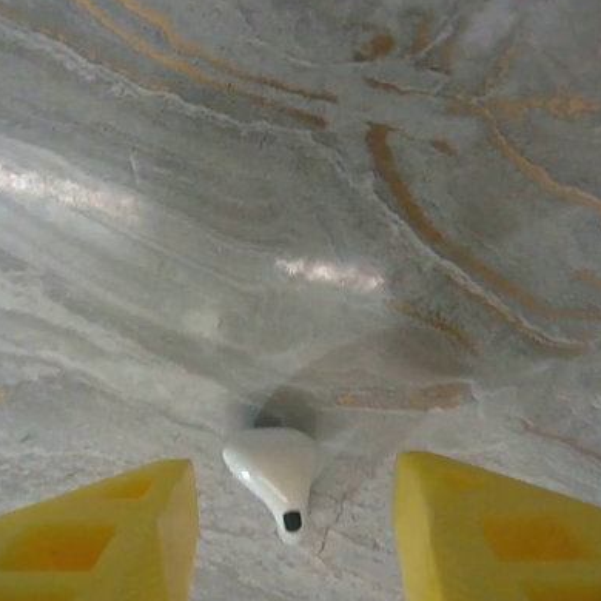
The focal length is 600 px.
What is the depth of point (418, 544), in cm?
7.8
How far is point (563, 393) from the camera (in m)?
0.105
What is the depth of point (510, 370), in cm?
10.3
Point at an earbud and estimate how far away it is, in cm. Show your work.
Position in the image: (275, 459)
Edge pixels: (256, 495), (315, 451)
Apparent size = sqrt((315 - 256)^2 + (495 - 451)^2) = 74 px
Physical size: about 1.3 cm
Depth = focal length * physical size / apparent size = 600 * 1.3 / 74 = 10.5 cm
